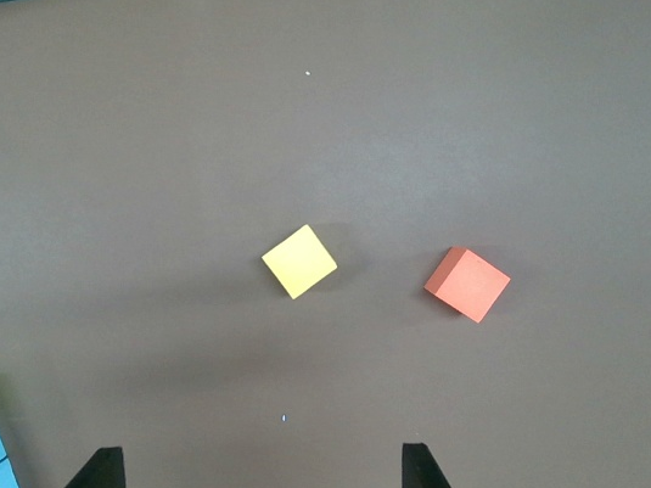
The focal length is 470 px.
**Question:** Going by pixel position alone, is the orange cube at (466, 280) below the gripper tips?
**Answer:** No.

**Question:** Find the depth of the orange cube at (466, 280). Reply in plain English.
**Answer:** The camera's distance to the orange cube at (466, 280) comes out to 52.6 cm.

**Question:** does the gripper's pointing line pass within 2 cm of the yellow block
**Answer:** no

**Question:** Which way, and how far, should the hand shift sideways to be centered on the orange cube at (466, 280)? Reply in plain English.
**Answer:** The side offset from the fingertips to the orange cube at (466, 280) works out to 20.6 cm to the right.

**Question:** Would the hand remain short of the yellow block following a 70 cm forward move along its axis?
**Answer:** no

